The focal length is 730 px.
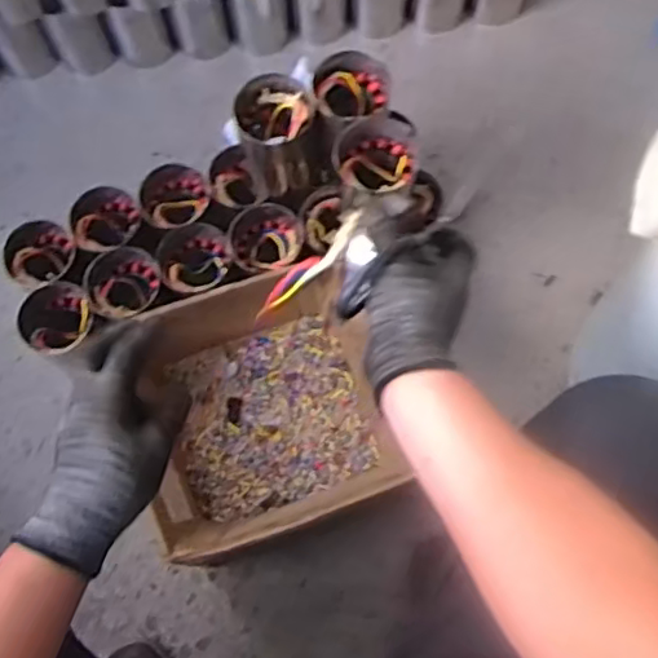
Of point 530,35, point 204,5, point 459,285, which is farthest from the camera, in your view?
point 530,35

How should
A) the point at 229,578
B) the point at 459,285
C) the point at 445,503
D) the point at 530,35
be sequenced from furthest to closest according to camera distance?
the point at 530,35 > the point at 229,578 > the point at 459,285 > the point at 445,503

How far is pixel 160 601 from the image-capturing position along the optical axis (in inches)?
34.37

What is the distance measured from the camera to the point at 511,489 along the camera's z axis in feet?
1.46

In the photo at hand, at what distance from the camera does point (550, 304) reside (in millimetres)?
994

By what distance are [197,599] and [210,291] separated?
37.2 cm

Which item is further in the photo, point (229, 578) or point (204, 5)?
point (204, 5)

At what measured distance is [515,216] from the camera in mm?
1026

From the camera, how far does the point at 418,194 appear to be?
0.87 metres

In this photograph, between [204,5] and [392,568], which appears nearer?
[392,568]

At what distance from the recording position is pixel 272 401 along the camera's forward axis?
3.098 ft

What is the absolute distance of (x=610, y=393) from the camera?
524 mm

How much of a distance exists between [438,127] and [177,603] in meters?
0.75

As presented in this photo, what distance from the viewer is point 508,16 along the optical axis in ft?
3.73

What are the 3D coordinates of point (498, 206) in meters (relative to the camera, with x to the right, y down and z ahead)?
(0.237, -0.172, 1.031)

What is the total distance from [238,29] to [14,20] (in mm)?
310

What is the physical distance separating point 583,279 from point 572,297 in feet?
0.10

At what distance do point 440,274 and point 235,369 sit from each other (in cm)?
46.8

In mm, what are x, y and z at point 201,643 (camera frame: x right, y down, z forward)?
(-152, 374, 859)

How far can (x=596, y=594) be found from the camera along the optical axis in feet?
1.30

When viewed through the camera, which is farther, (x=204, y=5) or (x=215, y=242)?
(x=204, y=5)

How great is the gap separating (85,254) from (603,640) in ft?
2.37

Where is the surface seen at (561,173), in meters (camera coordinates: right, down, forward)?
(0.330, -0.220, 1.047)
